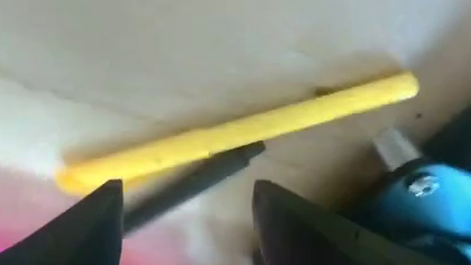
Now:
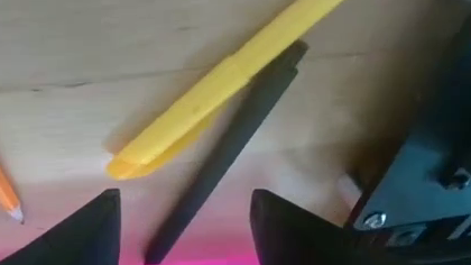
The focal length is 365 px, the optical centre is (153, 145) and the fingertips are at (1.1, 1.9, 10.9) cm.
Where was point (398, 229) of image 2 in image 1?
out of view
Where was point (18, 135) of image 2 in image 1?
out of view
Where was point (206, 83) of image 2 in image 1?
[173, 142]
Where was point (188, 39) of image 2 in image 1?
[176, 101]
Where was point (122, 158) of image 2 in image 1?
[73, 173]
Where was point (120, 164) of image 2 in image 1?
[68, 177]
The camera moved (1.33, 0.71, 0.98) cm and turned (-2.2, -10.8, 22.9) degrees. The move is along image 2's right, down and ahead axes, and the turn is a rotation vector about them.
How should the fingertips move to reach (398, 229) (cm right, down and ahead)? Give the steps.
Match in image 1: out of view, so can't triangulate
Estimated depth ≈ 18.2 cm
Right of the camera ≈ 12.4 cm
Down from the camera ≈ 4.3 cm
From the fingertips = (right, down, depth) - fingertips = (12.4, 4.3, 18.2) - (1.1, 1.9, 10.9) = (11.3, 2.4, 7.3) cm
Between the fingers? no
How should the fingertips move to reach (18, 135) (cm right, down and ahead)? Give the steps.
Match in image 1: out of view, so can't triangulate
Estimated depth ≈ 13.6 cm
Right of the camera = (x - centre x) · depth / focal length = (18 - 153) · 13.6 / 365 = -5.0 cm
Down from the camera = (y - centre y) · depth / focal length = (135 - 145) · 13.6 / 365 = -0.4 cm
From the fingertips = (right, down, depth) - fingertips = (-5.0, -0.4, 13.6) - (1.1, 1.9, 10.9) = (-6.1, -2.3, 2.7) cm
Between the fingers? no
